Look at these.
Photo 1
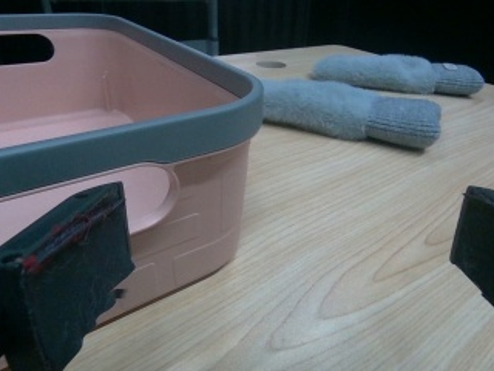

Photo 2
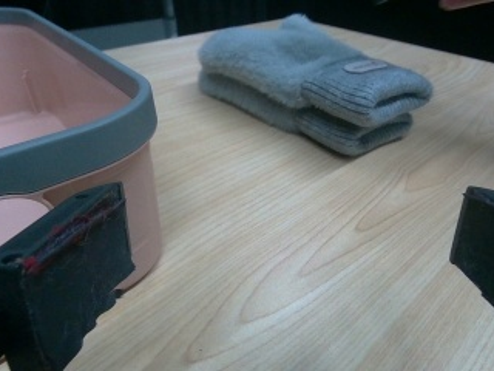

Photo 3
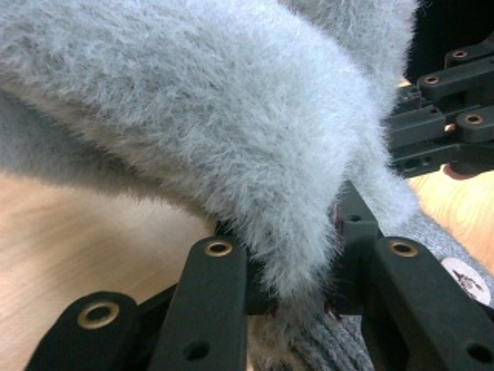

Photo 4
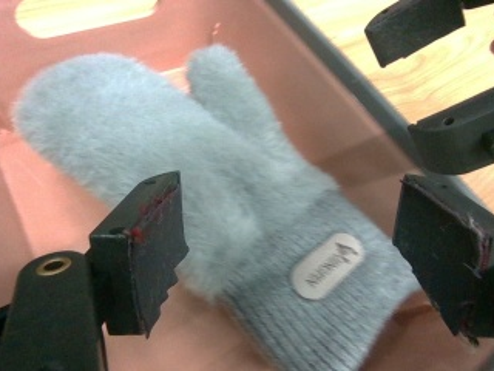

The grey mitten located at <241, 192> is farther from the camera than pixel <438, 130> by 50 mm.
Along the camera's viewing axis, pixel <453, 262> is 75 mm out.
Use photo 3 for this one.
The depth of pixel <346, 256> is 79 mm.
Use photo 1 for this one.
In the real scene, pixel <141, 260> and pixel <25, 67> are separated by 254 mm, point to point.
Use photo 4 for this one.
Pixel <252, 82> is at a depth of 185 mm.
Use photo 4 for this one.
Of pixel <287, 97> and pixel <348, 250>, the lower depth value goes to pixel <348, 250>.
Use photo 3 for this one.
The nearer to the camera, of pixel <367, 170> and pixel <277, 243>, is pixel <277, 243>.
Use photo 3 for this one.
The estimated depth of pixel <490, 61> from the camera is 133 mm.
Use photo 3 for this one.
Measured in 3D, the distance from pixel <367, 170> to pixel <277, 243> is 50 mm.
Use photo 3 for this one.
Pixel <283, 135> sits 89 mm from the camera.
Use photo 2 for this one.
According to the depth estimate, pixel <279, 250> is 185 mm from the camera.
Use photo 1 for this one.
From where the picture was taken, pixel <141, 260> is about 136 mm away.
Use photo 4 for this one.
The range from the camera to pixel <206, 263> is 140 mm.
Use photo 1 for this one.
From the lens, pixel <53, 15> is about 288 mm away.
